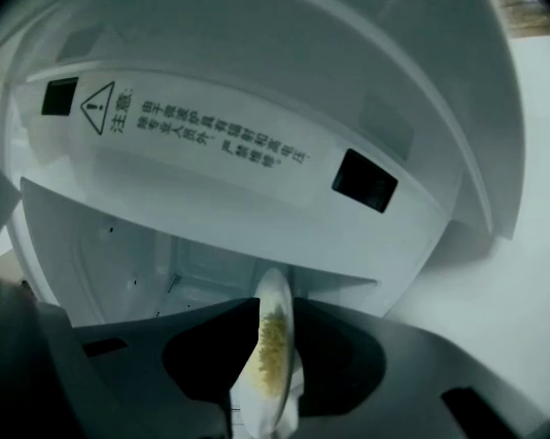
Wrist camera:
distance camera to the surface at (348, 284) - 8 cm
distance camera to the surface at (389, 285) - 6 cm
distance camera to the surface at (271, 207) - 4 cm
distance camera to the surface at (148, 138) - 3 cm
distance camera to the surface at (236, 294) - 36 cm
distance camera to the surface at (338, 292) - 8 cm
